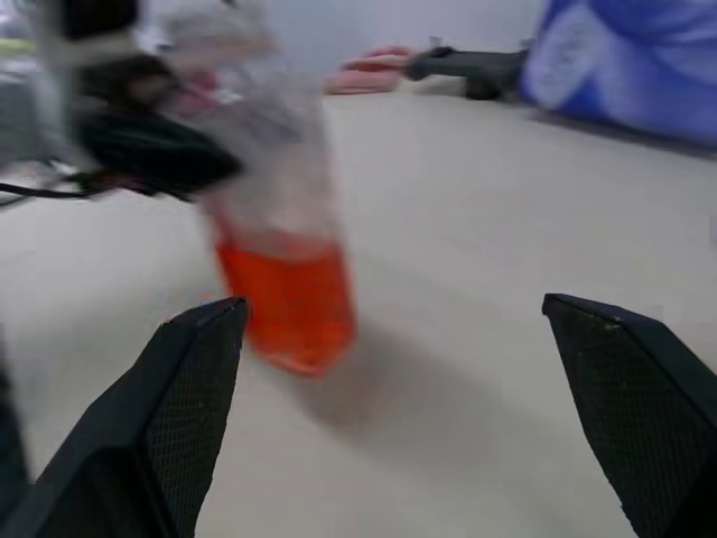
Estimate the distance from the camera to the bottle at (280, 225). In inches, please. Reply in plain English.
Its depth is about 7.6 in.
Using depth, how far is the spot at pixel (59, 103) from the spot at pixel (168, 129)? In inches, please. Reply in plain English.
About 2.4 in apart.
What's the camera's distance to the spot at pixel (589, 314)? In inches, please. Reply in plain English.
The spot at pixel (589, 314) sits about 3.4 in away.
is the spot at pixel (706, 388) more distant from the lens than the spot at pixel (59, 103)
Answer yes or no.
No.
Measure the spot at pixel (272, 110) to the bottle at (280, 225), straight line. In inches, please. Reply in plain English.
Roughly 1.9 in in a straight line.
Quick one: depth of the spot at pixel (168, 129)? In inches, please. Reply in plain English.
I'd say 7.1 in.
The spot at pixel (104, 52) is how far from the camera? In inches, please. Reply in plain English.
Estimated at 7.6 in.
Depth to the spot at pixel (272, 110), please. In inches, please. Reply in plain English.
Around 6.8 in.
